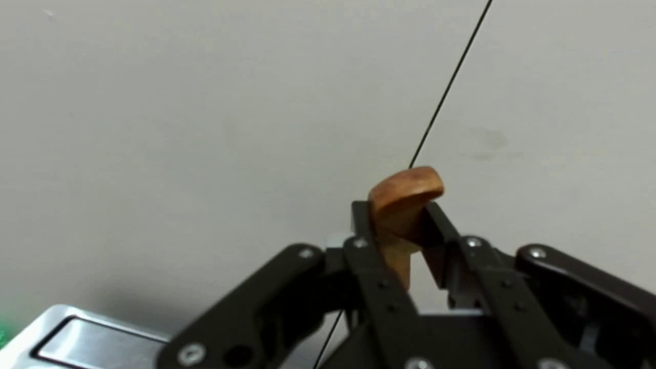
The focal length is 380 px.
Query: Distance of the countertop seen at 204,128 from camera < 40 centimeters? Yes or no?
Result: Yes
Query: Guess how far the surface at 244,93 is from the lens. Measure in cm. Roughly is fine.
Result: From the look of it, the surface at 244,93 is 19 centimeters from the camera.
Query: the depth at the surface at 596,211 (cm)? Roughly is fine.
Result: The surface at 596,211 lies at roughly 20 centimeters from the camera.
Query: How far apart, point to point, are the surface at 596,211 and the countertop seen at 204,128 (cm)? Roughly is fine.
Result: A straight line from the surface at 596,211 to the countertop seen at 204,128 would be 21 centimeters long.
Query: Say how far the surface at 407,283 is from the surface at 105,270. Measure in cm. Roughly is fine.
Result: distance from the surface at 407,283 to the surface at 105,270 is roughly 18 centimeters
Query: Quick one: how much further out is the surface at 105,270 than the surface at 407,283 (cm)? Roughly is fine.
Result: The extra depth of the surface at 105,270 over the surface at 407,283 is 6 centimeters.
Query: In three-dimensional space, how far apart are the surface at 244,93 and the surface at 134,190 (cm)? Roughly is fine.
Result: Going straight from the surface at 244,93 to the surface at 134,190 covers 9 centimeters.
Query: Give the 3D distance separating the surface at 251,120 and the surface at 545,20. Measure in cm. Roughly is fine.
Result: The segment joining the surface at 251,120 and the surface at 545,20 has a length of 15 centimeters.
